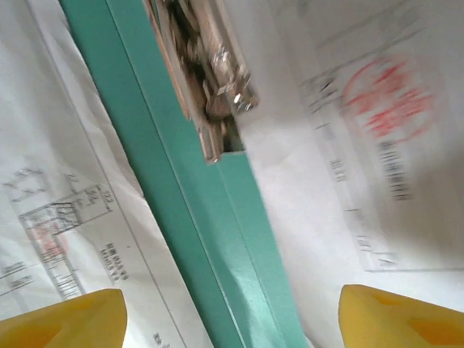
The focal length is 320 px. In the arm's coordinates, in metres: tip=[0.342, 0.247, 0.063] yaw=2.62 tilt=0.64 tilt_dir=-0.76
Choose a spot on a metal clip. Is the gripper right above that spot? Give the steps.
Metal clip: at (203, 57)
Spot straight below the gripper: (296, 241)
Offset right in the picture ~ -0.038 m
Offset up in the picture ~ 0.070 m
Picture right, in the arm's axes = (cos(yaw), sin(yaw)) = (cos(2.62), sin(2.62)) = (-0.867, 0.498)
Picture up, in the arm's axes = (-sin(yaw), cos(yaw)) = (-0.498, -0.867)
Move = offset right * picture right + offset up * picture up = -0.038 * (-0.867, 0.498) + 0.070 * (-0.498, -0.867) = (-0.002, -0.080) m
New position = tip + move = (0.342, 0.247) + (-0.002, -0.080) = (0.340, 0.167) m
Distance to move = sqrt((-0.002)**2 + (-0.080)**2) = 0.080 m
Lined up (within 0.02 m)? 0.080 >= 0.02, so no
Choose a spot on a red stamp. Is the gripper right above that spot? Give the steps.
Red stamp: at (389, 102)
Spot straight below the gripper: (296, 241)
Offset right in the picture ~ 0.027 m
Offset up in the picture ~ 0.055 m
Picture right, in the arm's axes = (cos(yaw), sin(yaw)) = (cos(2.62), sin(2.62)) = (-0.867, 0.498)
Picture up, in the arm's axes = (-sin(yaw), cos(yaw)) = (-0.498, -0.867)
Move = offset right * picture right + offset up * picture up = 0.027 * (-0.867, 0.498) + 0.055 * (-0.498, -0.867) = (-0.051, -0.034) m
New position = tip + move = (0.342, 0.247) + (-0.051, -0.034) = (0.291, 0.213) m
Distance to move = sqrt((-0.051)**2 + (-0.034)**2) = 0.061 m
Lined up (within 0.02 m)? 0.061 >= 0.02, so no
